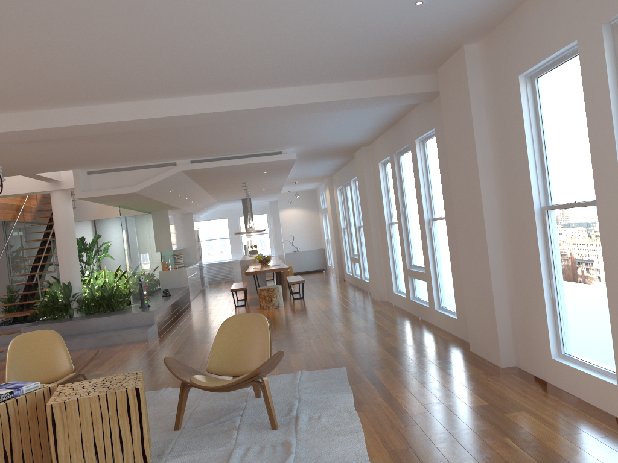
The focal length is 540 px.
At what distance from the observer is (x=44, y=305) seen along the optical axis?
9.10 metres

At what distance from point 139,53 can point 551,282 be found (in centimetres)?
348

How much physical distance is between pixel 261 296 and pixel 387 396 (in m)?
5.97

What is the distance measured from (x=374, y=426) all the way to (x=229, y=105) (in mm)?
3258

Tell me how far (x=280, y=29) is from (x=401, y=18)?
874mm

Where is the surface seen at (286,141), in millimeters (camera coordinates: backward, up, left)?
(-7821, 1318, 331)

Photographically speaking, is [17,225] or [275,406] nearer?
[275,406]

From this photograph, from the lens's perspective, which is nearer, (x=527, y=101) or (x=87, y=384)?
(x=87, y=384)

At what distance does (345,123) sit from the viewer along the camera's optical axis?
698cm

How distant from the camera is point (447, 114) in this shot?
5.15 meters

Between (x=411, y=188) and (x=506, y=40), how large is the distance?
3.34m

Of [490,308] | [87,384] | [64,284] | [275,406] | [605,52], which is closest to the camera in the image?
[605,52]

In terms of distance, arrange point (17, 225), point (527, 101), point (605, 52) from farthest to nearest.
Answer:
1. point (17, 225)
2. point (527, 101)
3. point (605, 52)

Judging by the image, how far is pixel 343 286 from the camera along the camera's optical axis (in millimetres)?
12324

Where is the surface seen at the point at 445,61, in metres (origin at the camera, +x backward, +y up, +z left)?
(-5.04, 1.60, -1.29)

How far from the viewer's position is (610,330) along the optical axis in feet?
11.1

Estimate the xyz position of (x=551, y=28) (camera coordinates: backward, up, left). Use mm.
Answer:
(-3511, 1332, -1590)

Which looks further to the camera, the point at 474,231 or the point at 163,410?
the point at 474,231

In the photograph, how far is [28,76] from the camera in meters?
4.12

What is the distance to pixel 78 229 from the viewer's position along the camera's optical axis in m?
13.4

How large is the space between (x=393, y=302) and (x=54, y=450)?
20.7 ft

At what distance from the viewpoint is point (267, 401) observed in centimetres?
379

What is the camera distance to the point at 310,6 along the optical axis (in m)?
3.44
